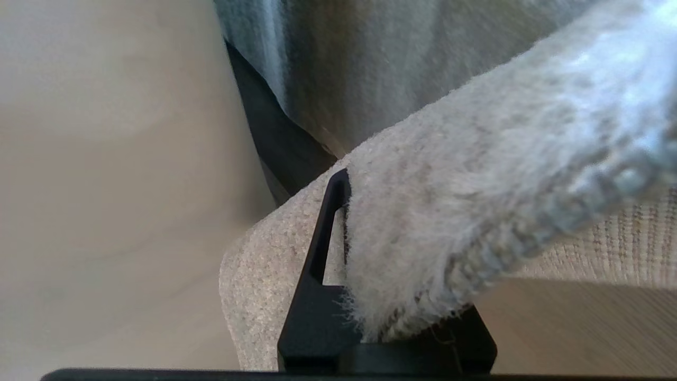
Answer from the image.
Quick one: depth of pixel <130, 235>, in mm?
About 226 mm from the camera.
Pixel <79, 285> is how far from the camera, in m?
Pixel <79, 285> sits about 0.23 m away.
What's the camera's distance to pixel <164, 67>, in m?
Close to 0.16 m.
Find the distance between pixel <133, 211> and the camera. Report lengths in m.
Maybe 0.21 m.
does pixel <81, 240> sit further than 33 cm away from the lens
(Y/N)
N
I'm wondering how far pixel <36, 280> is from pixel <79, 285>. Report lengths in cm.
roughly 3 cm
